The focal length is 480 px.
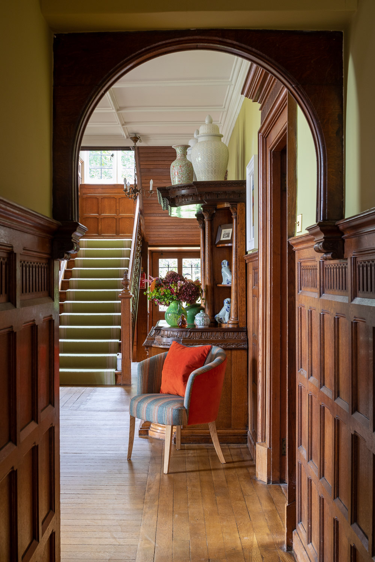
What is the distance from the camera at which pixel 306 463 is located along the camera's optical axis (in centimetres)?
219

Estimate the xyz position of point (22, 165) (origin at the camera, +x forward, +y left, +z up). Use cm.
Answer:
(145, 50, 35)

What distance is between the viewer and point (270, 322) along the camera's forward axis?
325cm

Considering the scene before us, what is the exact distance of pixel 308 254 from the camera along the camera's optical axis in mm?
2154

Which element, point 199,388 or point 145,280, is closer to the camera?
point 199,388

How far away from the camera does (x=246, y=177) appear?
14.4 feet

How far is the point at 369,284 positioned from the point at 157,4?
3.82 ft

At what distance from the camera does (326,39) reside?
1718 millimetres

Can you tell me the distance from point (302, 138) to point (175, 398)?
218cm

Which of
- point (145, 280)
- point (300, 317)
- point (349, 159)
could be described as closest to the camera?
point (349, 159)

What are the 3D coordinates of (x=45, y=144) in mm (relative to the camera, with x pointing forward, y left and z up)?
(1659, 496, 477)

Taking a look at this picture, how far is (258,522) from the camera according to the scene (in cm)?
275

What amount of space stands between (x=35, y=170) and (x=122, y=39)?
59cm

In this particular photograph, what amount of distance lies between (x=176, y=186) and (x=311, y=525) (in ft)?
10.1

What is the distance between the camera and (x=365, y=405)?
1.47m

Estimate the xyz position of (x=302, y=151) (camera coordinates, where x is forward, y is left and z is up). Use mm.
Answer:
(2322, -563, 634)

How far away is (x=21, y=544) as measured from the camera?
1421 mm

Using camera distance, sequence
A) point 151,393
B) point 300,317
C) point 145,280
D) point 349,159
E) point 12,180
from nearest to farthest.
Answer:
point 12,180
point 349,159
point 300,317
point 151,393
point 145,280

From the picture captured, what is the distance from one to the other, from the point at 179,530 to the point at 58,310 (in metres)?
1.57

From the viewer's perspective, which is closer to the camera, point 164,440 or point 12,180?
point 12,180

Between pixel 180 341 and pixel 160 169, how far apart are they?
13.8ft

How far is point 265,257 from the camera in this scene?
3.35 meters

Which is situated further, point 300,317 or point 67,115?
point 300,317
